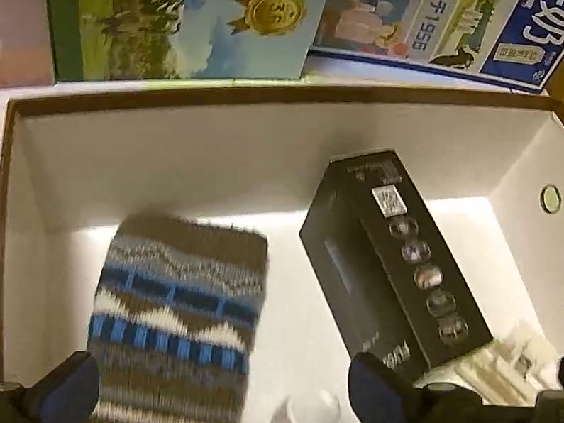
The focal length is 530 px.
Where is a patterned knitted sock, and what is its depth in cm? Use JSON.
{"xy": [179, 336], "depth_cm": 27.8}
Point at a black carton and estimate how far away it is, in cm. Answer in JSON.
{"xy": [395, 265], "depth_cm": 25.1}
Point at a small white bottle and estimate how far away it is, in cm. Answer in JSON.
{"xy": [306, 418], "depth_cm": 23.8}
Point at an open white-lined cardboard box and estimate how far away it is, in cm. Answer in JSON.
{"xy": [12, 237], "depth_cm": 21.4}
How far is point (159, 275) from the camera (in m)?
0.29
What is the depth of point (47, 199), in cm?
29.4
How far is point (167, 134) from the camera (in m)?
0.27
